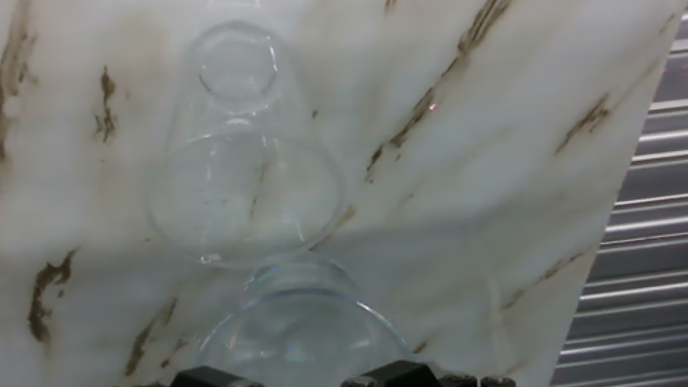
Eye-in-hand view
**Question:** Estimate, in the real 3D scene, the distance from the point at <13, 3> to the point at <611, 205>.
**Answer:** In the real scene, the point at <13, 3> and the point at <611, 205> are separated by 0.354 meters, point to point.

**Question:** Guess how far the point at <465, 136> is from the lens.
**Answer:** The camera sees the point at <465, 136> at a depth of 0.349 meters.

**Question:** Which is more close to camera, the point at <35, 20> or the point at <371, 185>?
**Answer:** Checking the point at <35, 20> against the point at <371, 185>, the one with less depth is the point at <35, 20>.

**Question:** The point at <611, 205> and the point at <13, 3>: which of them is farther from the lens?
**Answer:** Seen from the camera, of the point at <611, 205> and the point at <13, 3> the further one is the point at <611, 205>.

**Question:** From where the camera is, is the point at <447, 269> the more distant one compared to the point at <443, 50>? Reply YES or NO.
**Answer:** YES

**Question:** Please estimate how far the point at <465, 136> lies from the point at <35, 20>.
**Answer:** Measured point to point, the point at <465, 136> and the point at <35, 20> are 0.220 meters apart.

